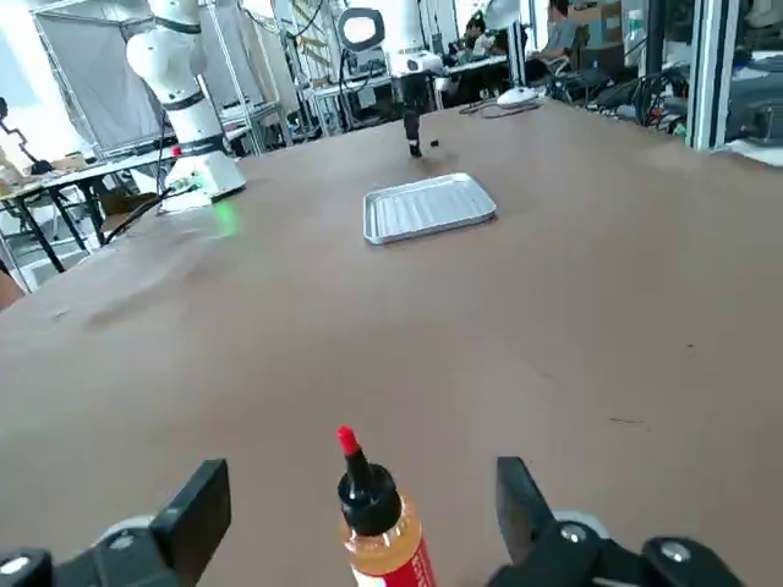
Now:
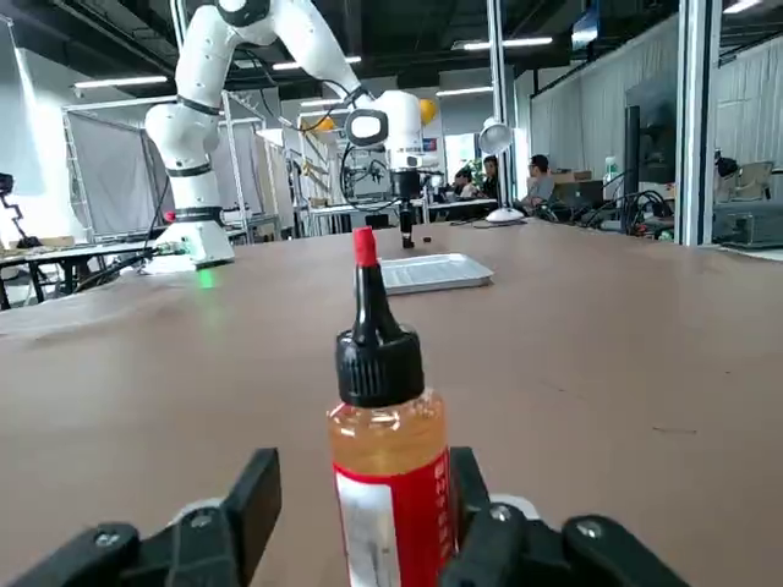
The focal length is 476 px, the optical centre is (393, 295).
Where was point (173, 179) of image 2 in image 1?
[169, 112]
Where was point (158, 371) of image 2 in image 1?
[204, 356]
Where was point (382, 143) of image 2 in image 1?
[379, 45]
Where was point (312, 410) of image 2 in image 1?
[337, 402]
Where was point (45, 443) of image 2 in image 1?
[135, 445]
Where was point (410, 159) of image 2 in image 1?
[410, 63]
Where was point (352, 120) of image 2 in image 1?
[345, 21]
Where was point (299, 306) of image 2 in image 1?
[315, 259]
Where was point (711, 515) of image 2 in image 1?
[633, 510]
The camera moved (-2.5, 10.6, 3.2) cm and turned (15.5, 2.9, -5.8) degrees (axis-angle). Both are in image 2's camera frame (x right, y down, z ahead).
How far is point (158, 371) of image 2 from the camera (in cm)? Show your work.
Match in image 1: (204, 356)
Lens distortion: small
With the camera's turn undone = (204, 356) rotated by (-15.5, -2.9, 5.8) degrees = (148, 475)
Disparity in y = 475 - 371 = 104 px
Pixels from centre = 475 - 295 = 180 px
Depth = (focal length * move down - pixels from centre * move ahead) / disparity = (476 * 10.6 - 180 * 3.2) / 104 = (5045.6 - 576) / 104 = 4469.6 / 104 = 43.0 cm
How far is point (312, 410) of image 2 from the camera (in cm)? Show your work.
Match in image 1: (337, 402)
Lens distortion: small
With the camera's turn undone = (337, 402) rotated by (-15.5, -2.9, 5.8) degrees = (286, 543)
Disparity in y = 543 - 410 = 133 px
Pixels from centre = 543 - 295 = 248 px
Depth = (focal length * move down - pixels from centre * move ahead) / disparity = (476 * 10.6 - 248 * 3.2) / 133 = (5045.6 - 793.6) / 133 = 4252 / 133 = 32.0 cm
